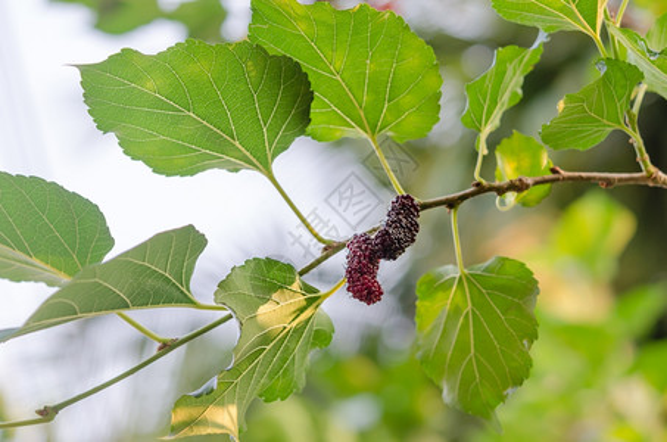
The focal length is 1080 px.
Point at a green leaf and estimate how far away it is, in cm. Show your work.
Position in the image: (200, 105)
Edges: (86, 99), (306, 111)
Span in the image = √((306 - 86)² + (111 - 99)²) = 220 px
Physical span ≈ 7.0 cm
Depth = focal length · physical span / span in the image = 1080 · 7.0 / 220 = 34.4 cm
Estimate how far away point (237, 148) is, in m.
0.361
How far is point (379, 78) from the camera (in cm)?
37.0
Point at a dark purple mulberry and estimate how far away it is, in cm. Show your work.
Position in the image: (362, 270)
Edges: (358, 234), (368, 304)
Span in the image = √((368 - 358)² + (304 - 234)²) = 71 px
Physical span ≈ 2.2 cm
Depth = focal length · physical span / span in the image = 1080 · 2.2 / 71 = 33.5 cm
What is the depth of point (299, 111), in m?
0.355
